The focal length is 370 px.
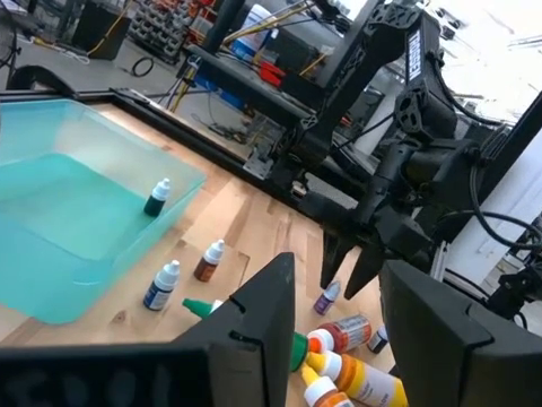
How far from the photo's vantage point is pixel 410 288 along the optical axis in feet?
0.267

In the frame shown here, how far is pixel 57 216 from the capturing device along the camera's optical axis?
409 millimetres

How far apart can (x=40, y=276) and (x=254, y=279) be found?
0.798ft

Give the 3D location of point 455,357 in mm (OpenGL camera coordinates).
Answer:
(33, -28, -62)

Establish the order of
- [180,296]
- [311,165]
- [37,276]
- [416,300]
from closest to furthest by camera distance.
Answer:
1. [416,300]
2. [37,276]
3. [180,296]
4. [311,165]

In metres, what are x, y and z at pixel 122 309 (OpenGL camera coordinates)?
(-0.126, -0.091, -0.326)

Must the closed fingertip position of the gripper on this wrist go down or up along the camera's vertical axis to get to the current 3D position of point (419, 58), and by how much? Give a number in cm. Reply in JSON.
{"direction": "up", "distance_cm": 20.3}

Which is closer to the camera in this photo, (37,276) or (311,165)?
(37,276)

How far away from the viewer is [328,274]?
446 mm

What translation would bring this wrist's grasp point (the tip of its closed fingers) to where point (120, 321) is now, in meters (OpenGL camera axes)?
(-0.146, -0.078, -0.209)

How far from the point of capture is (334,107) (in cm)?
66.1

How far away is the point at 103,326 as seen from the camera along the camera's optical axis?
302 millimetres

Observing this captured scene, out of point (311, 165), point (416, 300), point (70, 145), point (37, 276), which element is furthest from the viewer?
point (311, 165)

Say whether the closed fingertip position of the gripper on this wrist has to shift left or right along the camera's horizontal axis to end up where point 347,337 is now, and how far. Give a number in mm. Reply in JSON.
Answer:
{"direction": "right", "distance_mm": 62}

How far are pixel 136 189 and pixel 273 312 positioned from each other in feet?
1.620

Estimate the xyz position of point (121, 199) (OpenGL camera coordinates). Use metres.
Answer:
(-0.193, 0.005, -0.498)

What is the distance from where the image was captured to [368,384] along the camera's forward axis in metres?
0.335

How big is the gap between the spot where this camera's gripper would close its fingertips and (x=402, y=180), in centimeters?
33.0

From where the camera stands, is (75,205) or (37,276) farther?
(75,205)

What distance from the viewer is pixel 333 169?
0.747m

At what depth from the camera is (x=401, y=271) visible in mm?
90

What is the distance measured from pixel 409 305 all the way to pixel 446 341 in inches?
0.66

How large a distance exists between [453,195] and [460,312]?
340 mm

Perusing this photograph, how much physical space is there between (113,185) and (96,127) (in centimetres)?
8.2

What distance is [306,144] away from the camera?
0.703 m

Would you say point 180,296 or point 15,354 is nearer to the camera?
point 15,354

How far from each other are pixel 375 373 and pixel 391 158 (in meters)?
0.236
